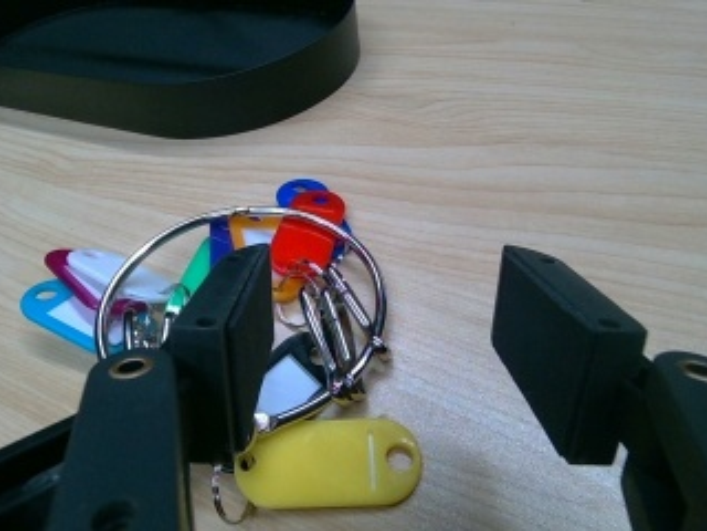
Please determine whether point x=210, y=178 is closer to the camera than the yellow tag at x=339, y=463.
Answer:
No.
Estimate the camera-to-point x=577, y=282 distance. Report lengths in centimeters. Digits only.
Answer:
8.5
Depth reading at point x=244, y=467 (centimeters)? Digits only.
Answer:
12.2
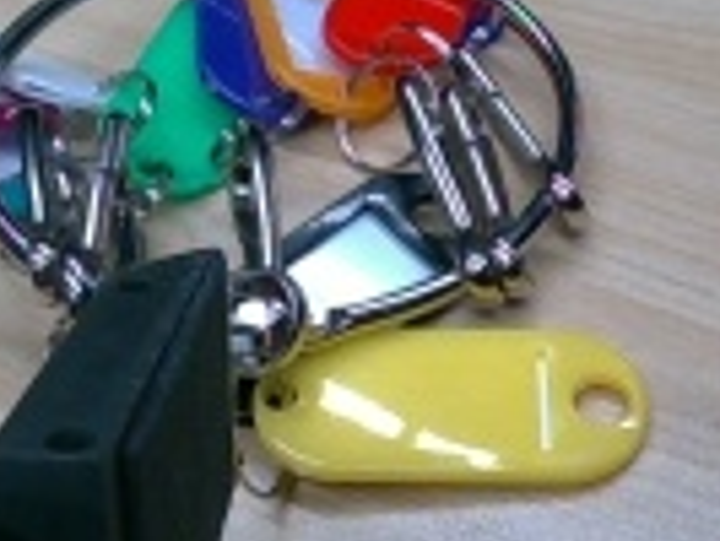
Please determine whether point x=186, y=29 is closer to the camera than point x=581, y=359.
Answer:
No.
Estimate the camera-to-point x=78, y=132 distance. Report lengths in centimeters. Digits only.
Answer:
17.5
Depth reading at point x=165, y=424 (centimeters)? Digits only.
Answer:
7.9
